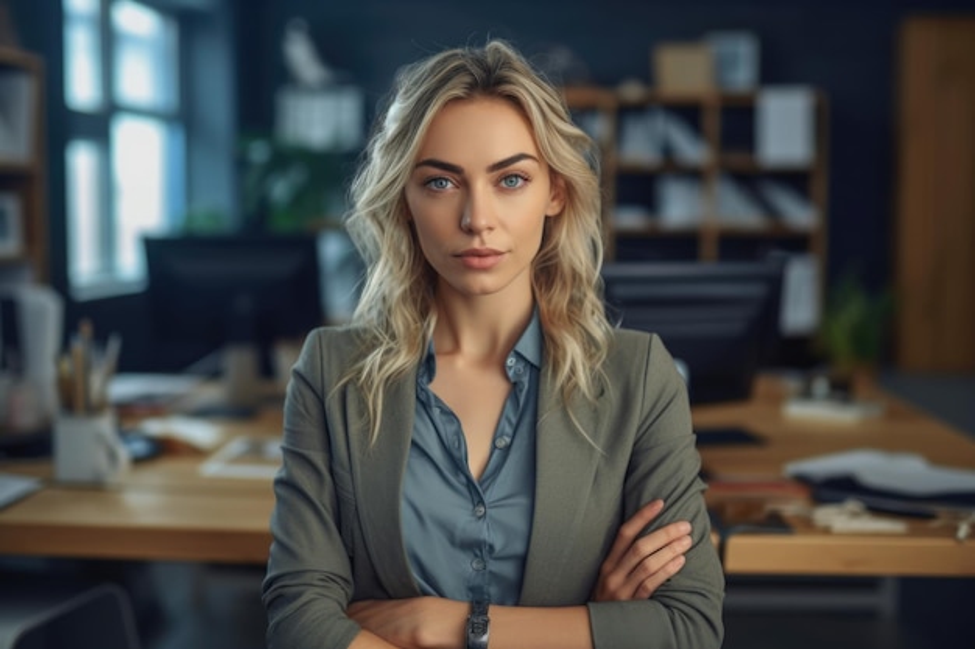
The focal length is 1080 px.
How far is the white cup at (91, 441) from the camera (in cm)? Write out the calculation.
Endpoints: (53, 452), (128, 452)
True span ≈ 14.0 cm
Span in the image = 128 − 53 = 75 px
Depth = focal length × true span ÷ span in the image = 1080 × 14.0 ÷ 75 = 201.6 cm
